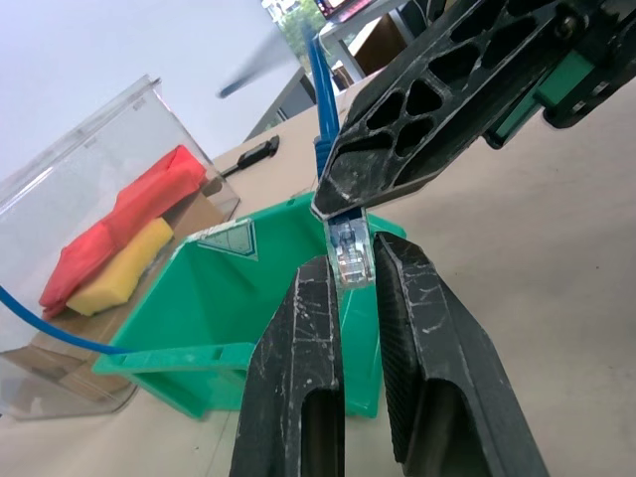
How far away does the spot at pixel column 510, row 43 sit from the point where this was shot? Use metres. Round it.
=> 0.09 metres
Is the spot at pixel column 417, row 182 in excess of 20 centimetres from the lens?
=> no
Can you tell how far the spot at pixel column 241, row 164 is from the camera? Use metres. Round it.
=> 0.62 metres
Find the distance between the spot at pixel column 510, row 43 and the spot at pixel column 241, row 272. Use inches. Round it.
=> 10 inches
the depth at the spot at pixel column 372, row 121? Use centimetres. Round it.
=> 10 centimetres
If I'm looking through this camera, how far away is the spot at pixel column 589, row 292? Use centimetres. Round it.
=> 17 centimetres
